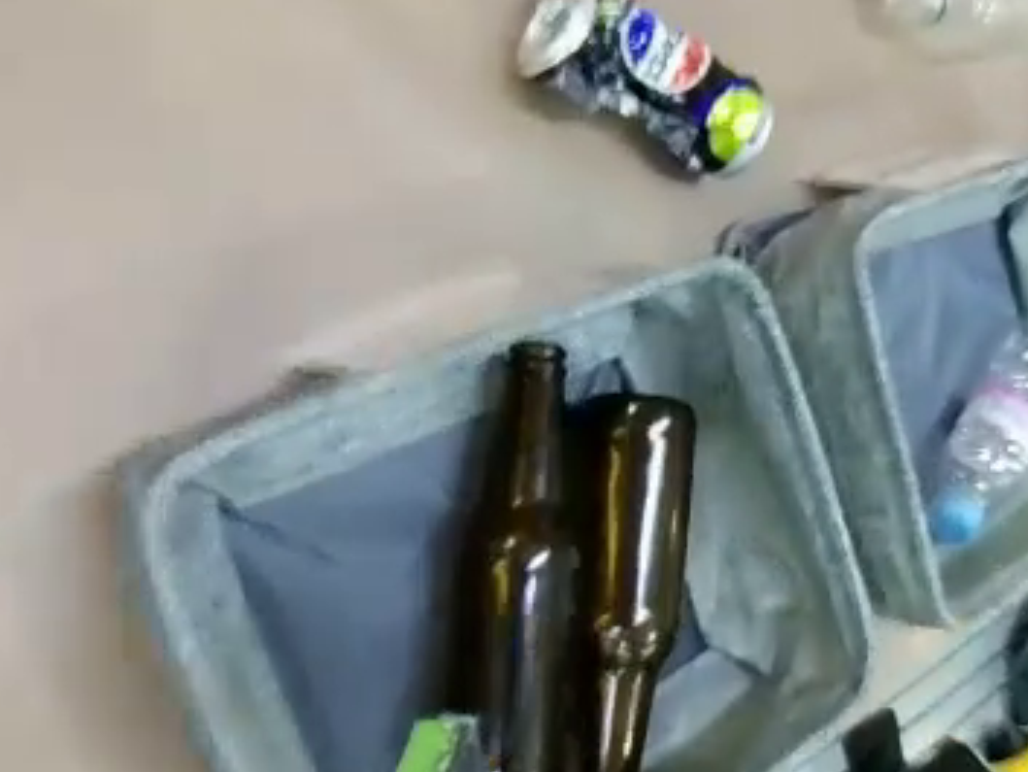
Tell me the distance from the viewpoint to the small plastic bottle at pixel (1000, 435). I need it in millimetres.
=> 595 mm.
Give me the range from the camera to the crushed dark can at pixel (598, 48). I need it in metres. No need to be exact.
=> 0.48 m.
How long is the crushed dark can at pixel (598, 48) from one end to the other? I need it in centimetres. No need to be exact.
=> 13 cm.
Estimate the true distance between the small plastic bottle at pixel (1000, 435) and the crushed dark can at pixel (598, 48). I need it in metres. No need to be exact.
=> 0.32 m.
